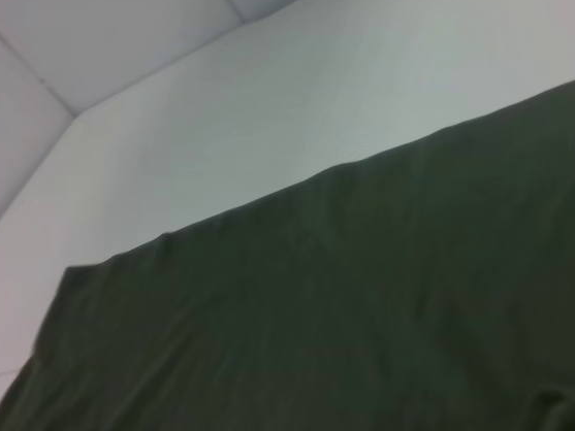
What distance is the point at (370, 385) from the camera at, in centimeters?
It's 33 centimeters away.
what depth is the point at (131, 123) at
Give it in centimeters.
Its depth is about 92 centimeters.
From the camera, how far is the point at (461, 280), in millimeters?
I'd estimate 338 millimeters.
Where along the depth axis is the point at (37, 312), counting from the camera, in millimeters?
645 millimeters from the camera.
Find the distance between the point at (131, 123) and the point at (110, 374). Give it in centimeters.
Estimated: 52 centimeters.
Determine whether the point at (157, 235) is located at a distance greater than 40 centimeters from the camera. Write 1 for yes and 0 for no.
1
